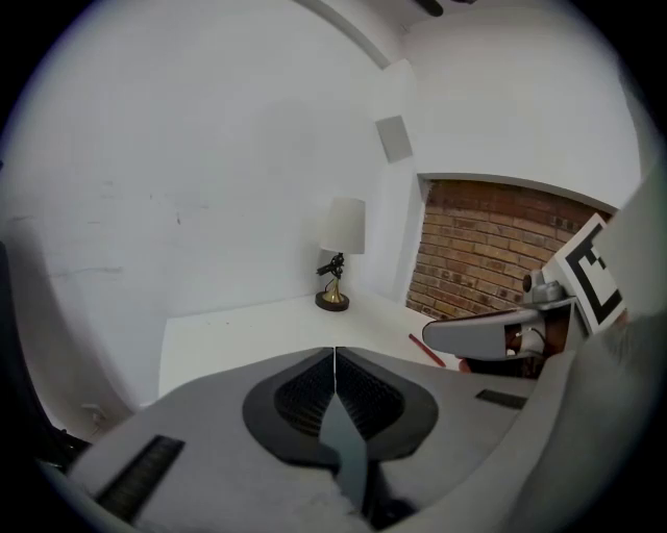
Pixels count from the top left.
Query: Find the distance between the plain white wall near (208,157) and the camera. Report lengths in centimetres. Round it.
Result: 29 cm
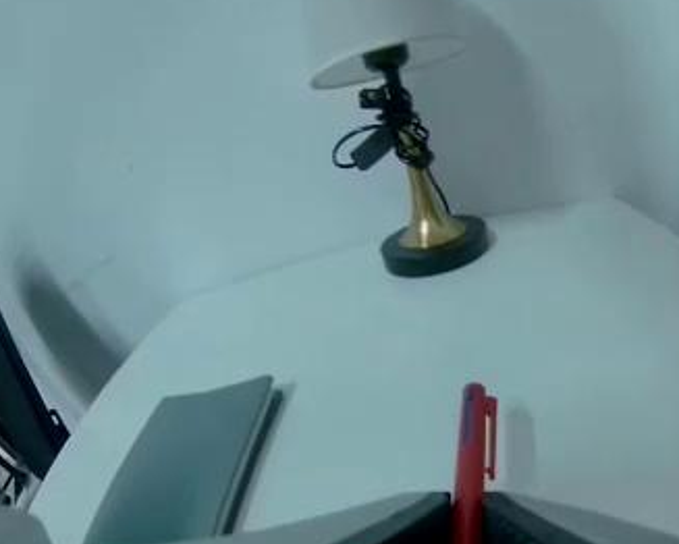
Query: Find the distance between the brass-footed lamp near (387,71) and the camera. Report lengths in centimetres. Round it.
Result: 31 cm
